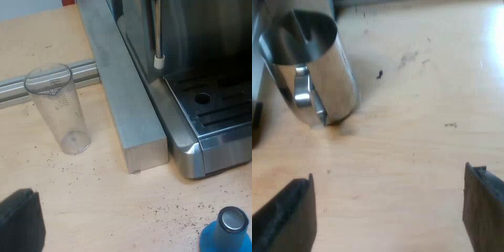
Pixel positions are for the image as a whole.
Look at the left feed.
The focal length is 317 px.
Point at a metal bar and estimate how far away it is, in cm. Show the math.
Location: (124, 99)
Endpoints: (104, 87), (139, 76)
Apparent size = sqrt((139 - 104)^2 + (87 - 76)^2) = 37 px
True size ≈ 5.0 cm
Depth = focal length * true size / apparent size = 317 * 5.0 / 37 = 42.8 cm
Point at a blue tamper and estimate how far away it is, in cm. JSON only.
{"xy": [227, 233], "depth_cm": 26.7}
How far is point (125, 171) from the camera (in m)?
0.398
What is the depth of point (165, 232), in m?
0.342
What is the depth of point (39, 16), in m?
0.670
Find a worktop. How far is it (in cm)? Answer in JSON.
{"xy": [98, 210], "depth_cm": 36.7}
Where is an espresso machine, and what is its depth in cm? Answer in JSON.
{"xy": [239, 105], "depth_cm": 37.3}
